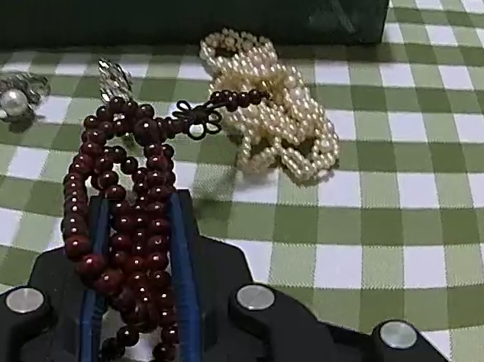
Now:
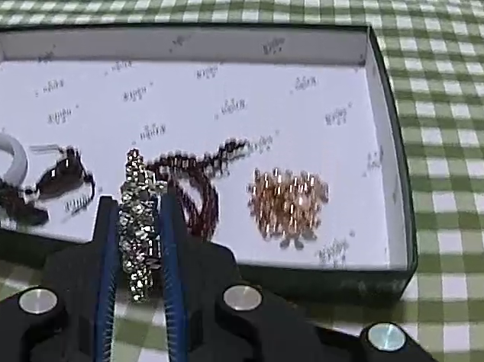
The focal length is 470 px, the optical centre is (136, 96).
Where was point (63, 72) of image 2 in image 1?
out of view
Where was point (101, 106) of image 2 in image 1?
out of view
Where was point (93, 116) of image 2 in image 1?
out of view
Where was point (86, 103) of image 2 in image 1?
out of view
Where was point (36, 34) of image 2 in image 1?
out of view
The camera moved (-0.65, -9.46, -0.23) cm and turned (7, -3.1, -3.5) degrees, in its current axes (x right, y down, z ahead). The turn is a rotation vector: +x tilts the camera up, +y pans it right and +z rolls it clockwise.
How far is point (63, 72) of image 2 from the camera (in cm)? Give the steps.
Same point in image 1: out of view, so can't triangulate
Depth by eye ≈ 40.0 cm
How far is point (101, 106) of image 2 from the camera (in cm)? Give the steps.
Same point in image 1: out of view, so can't triangulate
Depth by eye ≈ 35.3 cm
